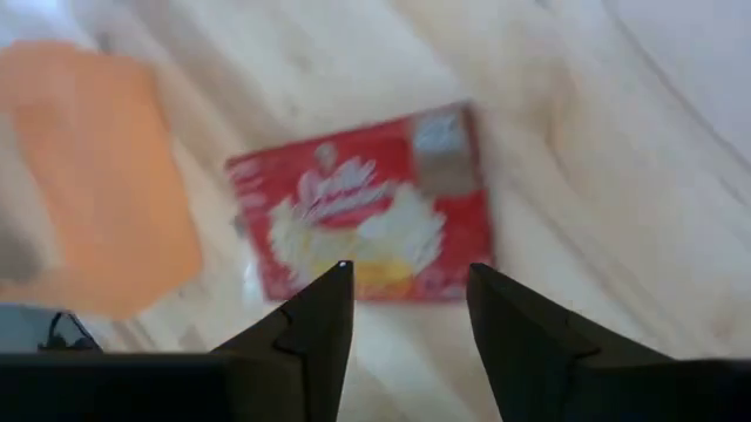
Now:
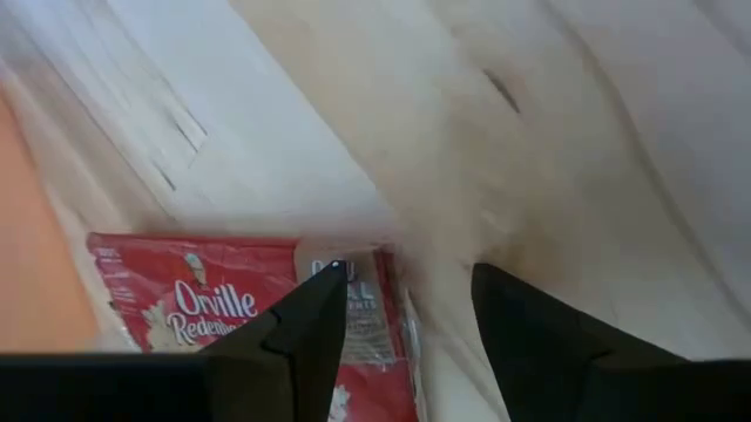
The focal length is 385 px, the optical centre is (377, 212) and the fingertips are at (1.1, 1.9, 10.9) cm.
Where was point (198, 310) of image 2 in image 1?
[319, 196]
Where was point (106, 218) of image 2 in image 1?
[224, 147]
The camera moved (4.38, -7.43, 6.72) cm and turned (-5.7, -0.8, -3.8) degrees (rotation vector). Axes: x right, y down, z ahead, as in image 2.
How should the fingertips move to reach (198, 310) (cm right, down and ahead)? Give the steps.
Match in image 1: (319, 196)
Lens distortion: small
Without the rotation = (319, 196) rotated by (5.7, 0.8, 3.8) degrees = (326, 154)
Parallax in y = 154 - 310 = -156 px
Pixels from centre = 154 - 212 = -58 px
Depth = (focal length * move down - pixels from centre * move ahead) / parallax = (385 * (-7.43) - (-58) * 6.72) / (-156) = (-2860.55 - (-389.76)) / (-156) = -2470.79 / (-156) = 15.8 cm
Right of the camera = (x - centre x) * depth / focal length = (198 - 377) * 15.8 / 385 = -7.3 cm
Down from the camera = (y - centre y) * depth / focal length = (310 - 212) * 15.8 / 385 = 4.0 cm
From the fingertips = (right, down, depth) - fingertips = (-7.3, 4.0, 15.8) - (1.1, 1.9, 10.9) = (-8.4, 2.1, 4.9) cm
If I closed now, would that point be between the fingertips? no
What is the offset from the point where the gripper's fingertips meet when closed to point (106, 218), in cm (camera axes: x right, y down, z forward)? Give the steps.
Match in image 1: (224, 147)
Lens distortion: small
Without the rotation = (224, 147) rotated by (5.7, 0.8, 3.8) degrees = (233, 97)
Parallax in x = 233 - 106 = 127 px
Pixels from centre = 233 - 377 = -144 px
Depth = (focal length * move right - pixels from centre * move ahead) / parallax = (385 * 4.38 - (-144) * 6.72) / 127 = (1686.3 - (-967.68)) / 127 = 2653.98 / 127 = 20.9 cm
Right of the camera ~ -14.9 cm
Down from the camera ~ 0.3 cm
From the fingertips = (right, down, depth) - fingertips = (-14.9, 0.3, 20.9) - (1.1, 1.9, 10.9) = (-16.0, -1.6, 10.0) cm
If I closed now, would that point be between the fingertips? no
